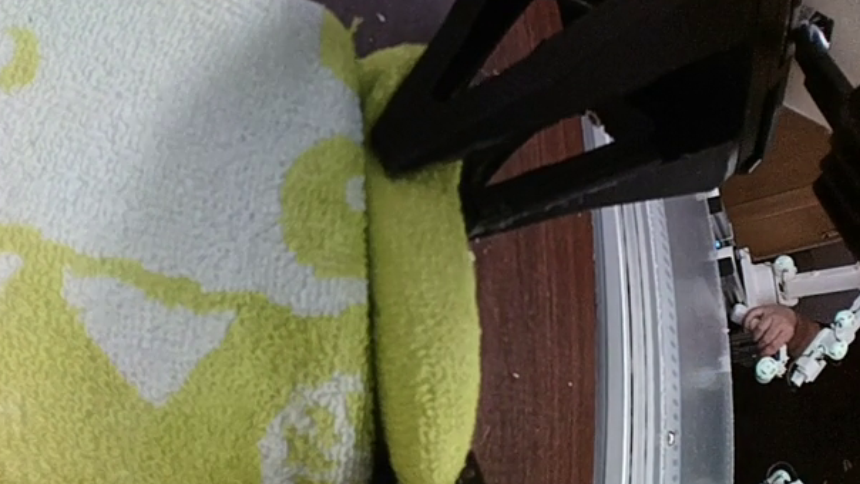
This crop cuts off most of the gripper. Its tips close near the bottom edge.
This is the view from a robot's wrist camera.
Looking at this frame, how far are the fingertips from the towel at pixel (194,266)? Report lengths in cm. 6.4 cm.
